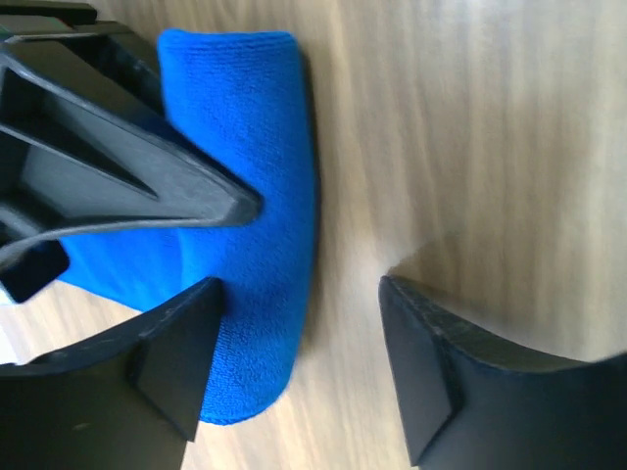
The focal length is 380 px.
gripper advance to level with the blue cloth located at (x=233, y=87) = 2.7 centimeters
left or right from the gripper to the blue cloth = left
